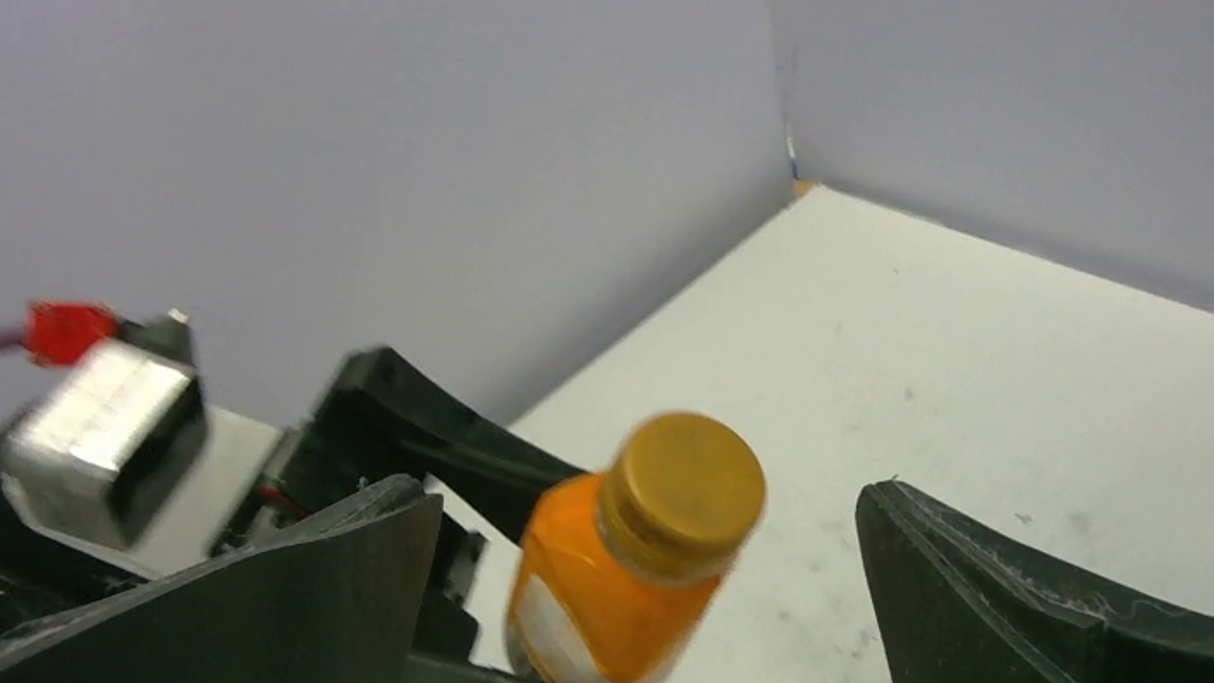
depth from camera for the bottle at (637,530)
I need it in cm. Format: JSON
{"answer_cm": 18.5}
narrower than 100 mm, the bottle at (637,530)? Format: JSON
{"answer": true}
